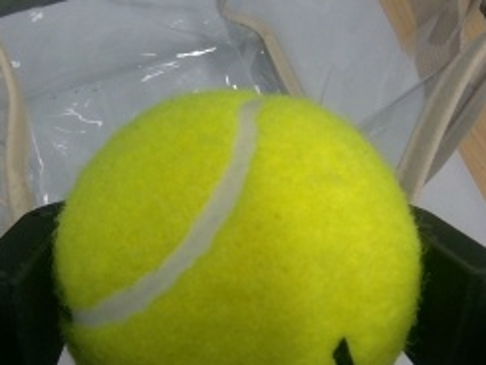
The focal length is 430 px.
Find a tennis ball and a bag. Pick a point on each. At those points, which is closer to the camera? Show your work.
Tennis ball: at (239, 268), depth: about 6.3 cm
Bag: at (100, 68), depth: about 36.2 cm
Comparison: 6.3 < 36.2
Answer: tennis ball
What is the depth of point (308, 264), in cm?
6.4
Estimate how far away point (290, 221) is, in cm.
6.4
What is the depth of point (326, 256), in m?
0.064
